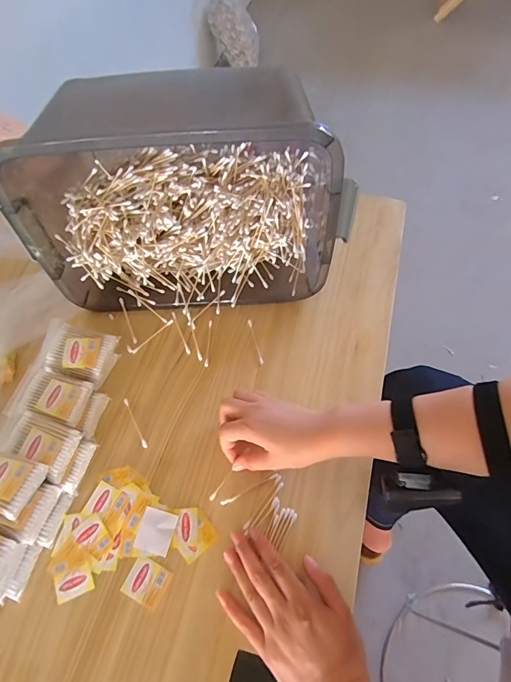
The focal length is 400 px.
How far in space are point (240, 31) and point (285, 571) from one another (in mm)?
2087

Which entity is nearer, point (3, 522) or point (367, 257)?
point (3, 522)

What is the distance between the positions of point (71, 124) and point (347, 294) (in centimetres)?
45.3

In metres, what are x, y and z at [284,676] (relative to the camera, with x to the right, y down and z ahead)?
(0.027, 0.315, 0.374)

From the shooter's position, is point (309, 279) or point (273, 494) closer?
point (273, 494)

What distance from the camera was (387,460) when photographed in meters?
0.391

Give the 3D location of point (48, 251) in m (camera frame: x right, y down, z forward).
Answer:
(-0.271, -0.117, 0.524)

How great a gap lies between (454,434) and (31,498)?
0.424 m

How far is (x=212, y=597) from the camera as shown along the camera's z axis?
42.0 centimetres

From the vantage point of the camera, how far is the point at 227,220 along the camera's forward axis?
55.2 cm

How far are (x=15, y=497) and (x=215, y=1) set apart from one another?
1999 mm

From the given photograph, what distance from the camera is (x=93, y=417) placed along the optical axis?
1.573ft

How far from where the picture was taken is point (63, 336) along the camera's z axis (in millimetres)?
502

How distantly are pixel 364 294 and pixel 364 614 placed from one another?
664 mm

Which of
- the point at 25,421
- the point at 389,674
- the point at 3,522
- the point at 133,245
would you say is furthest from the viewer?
the point at 389,674

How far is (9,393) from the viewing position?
51.9 cm

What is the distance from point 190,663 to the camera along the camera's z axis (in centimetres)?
39.4

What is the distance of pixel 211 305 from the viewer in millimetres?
568

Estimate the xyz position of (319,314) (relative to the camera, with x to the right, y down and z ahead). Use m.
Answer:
(0.094, -0.038, 0.584)

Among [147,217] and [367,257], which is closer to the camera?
[147,217]

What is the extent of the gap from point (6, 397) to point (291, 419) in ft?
1.220

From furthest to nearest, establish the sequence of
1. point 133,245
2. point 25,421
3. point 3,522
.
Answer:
point 133,245
point 25,421
point 3,522

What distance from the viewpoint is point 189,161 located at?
1.794ft
